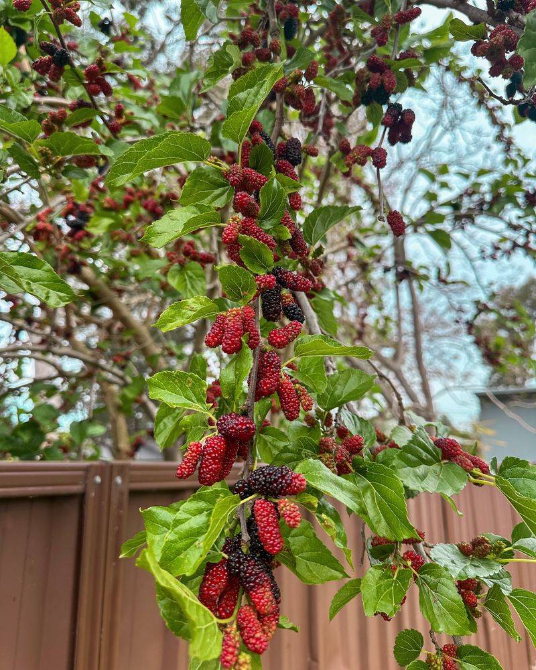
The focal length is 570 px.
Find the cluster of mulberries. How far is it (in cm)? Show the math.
Position in the image: (210, 459)
Endpoints: (176, 475), (244, 443)
Apparent size = sqrt((244 - 176)**2 + (475 - 443)**2) = 75 px
Physical size ~ 4.0 cm
Depth = focal length * physical size / apparent size = 570 * 4.0 / 75 = 30.4 cm
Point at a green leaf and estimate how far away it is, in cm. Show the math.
Position in the image: (188, 608)
Endpoints: (144, 549), (218, 655)
Apparent size = sqrt((218 - 144)**2 + (655 - 549)**2) = 129 px
Physical size ~ 5.3 cm
Depth = focal length * physical size / apparent size = 570 * 5.3 / 129 = 23.4 cm
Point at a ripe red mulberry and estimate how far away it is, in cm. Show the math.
Position in the image: (268, 526)
Endpoints: (260, 498), (275, 553)
Apparent size = sqrt((275 - 260)**2 + (553 - 498)**2) = 57 px
Physical size ~ 2.7 cm
Depth = focal length * physical size / apparent size = 570 * 2.7 / 57 = 27.0 cm
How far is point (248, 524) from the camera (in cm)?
30.1
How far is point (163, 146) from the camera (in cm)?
35.2
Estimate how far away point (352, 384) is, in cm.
41.4
